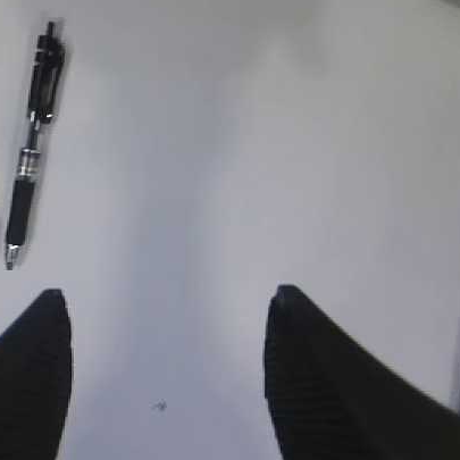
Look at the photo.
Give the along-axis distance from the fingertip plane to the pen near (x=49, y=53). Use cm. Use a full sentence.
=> In the gripper's forward direction, the gap from the tips to the pen near (x=49, y=53) measures 22.1 cm.
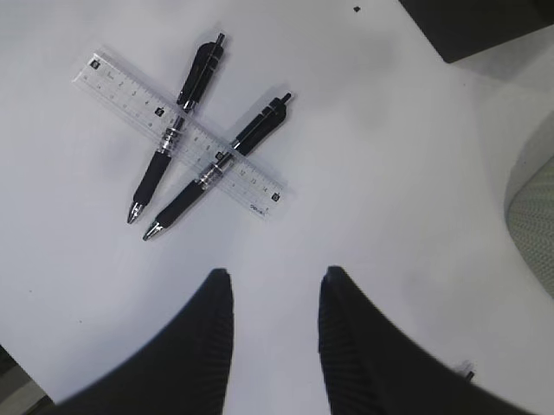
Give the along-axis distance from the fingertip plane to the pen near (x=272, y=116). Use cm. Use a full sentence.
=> In the gripper's forward direction, the gap from the tips to the pen near (x=272, y=116) measures 20.0 cm.
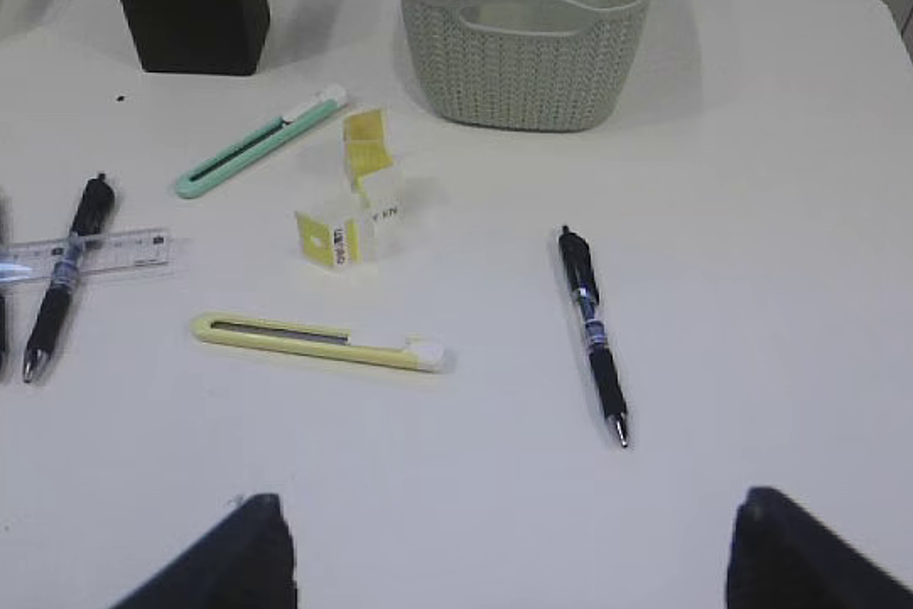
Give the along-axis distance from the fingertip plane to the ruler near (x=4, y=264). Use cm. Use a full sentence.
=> In the gripper's forward direction, the gap from the tips to the ruler near (x=4, y=264) measures 31.3 cm.
